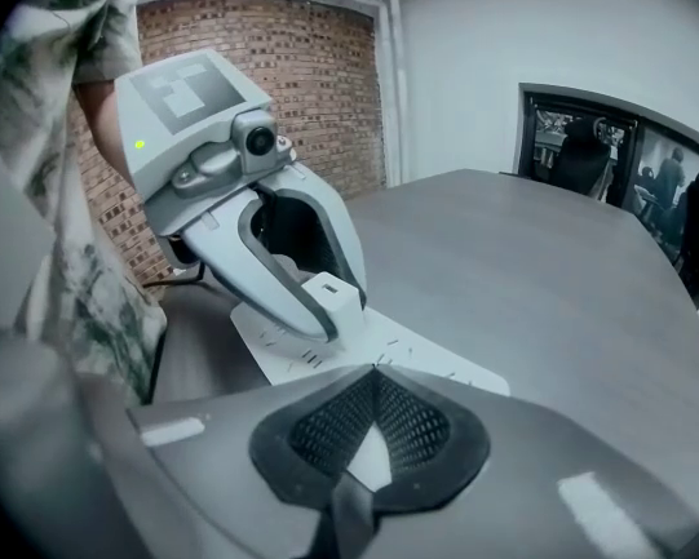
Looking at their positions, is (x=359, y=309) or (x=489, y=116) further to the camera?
(x=489, y=116)

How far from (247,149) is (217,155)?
0.017m

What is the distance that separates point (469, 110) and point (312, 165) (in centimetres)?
131.8

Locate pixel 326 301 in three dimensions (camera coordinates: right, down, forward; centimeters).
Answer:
(-1.3, 1.2, 10.7)

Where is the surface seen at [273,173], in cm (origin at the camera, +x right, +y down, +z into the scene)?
(-5.2, -6.9, 11.6)

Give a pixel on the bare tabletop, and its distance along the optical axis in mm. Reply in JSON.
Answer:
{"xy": [542, 269], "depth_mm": 176}

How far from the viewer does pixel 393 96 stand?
47.68 inches

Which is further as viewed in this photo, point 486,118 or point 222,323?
point 486,118

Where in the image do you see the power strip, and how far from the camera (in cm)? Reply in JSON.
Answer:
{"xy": [423, 363], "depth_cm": 11.4}

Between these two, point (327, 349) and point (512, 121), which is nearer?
point (327, 349)

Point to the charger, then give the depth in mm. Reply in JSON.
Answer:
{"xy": [326, 291], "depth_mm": 113}

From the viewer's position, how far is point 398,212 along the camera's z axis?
0.376 metres

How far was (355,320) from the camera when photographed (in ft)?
0.385

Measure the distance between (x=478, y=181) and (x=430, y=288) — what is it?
0.604 m

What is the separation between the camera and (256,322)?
159 millimetres

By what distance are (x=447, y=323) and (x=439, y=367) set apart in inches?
2.38

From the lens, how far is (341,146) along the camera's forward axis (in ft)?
5.073

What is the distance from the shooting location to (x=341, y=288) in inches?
4.43

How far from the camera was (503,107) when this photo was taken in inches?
31.38

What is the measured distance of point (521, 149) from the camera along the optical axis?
3.058 ft
